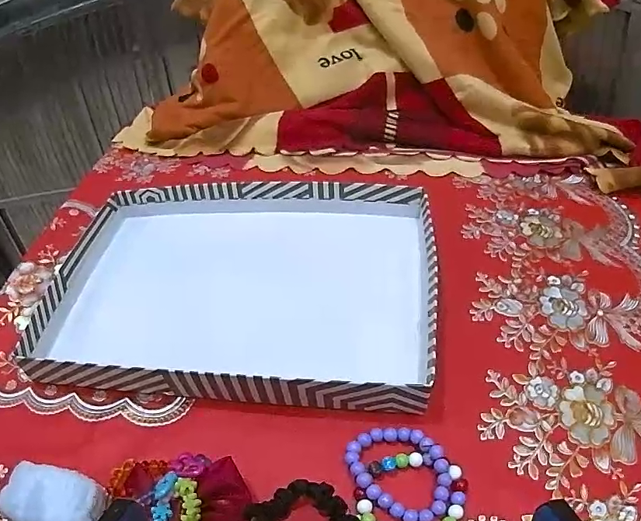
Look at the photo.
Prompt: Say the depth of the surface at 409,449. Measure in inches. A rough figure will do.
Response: 11 inches.

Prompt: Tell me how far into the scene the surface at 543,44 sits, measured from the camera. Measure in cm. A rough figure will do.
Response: 62 centimetres.

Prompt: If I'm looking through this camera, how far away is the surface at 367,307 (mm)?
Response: 384 millimetres.

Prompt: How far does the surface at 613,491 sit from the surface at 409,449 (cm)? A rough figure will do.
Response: 15 centimetres.

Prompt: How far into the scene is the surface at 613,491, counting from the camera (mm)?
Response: 251 millimetres.

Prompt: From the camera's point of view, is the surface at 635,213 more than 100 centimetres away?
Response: No.

